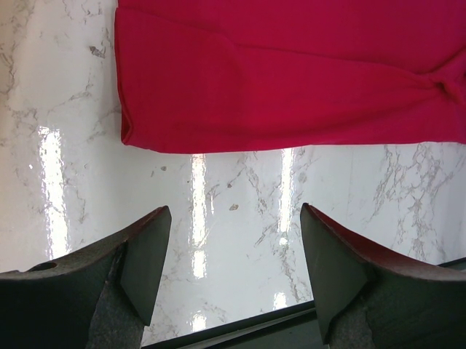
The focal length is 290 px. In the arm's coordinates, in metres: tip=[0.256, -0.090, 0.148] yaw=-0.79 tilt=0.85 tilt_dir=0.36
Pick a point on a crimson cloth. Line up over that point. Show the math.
Crimson cloth: pixel (220, 75)
Going straight down, the gripper lands at: (174, 179)
Gap right in the image ~ 0.046 m
Gap up in the image ~ 0.098 m
Image right, in the arm's axes = (cos(yaw), sin(yaw)) = (cos(-0.79), sin(-0.79)) = (0.704, -0.710)
Image up, in the arm's axes = (-sin(yaw), cos(yaw)) = (0.710, 0.704)
Move = gap right * image right + gap up * image up = 0.046 * (0.704, -0.710) + 0.098 * (0.710, 0.704) = (0.102, 0.036) m
Target = tip + move = (0.256, -0.090) + (0.102, 0.036) = (0.358, -0.054) m
Distance to move = sqrt(0.102**2 + 0.036**2) = 0.108 m
Lined up before the move (within 0.02 m)? 0.108 >= 0.02, so no
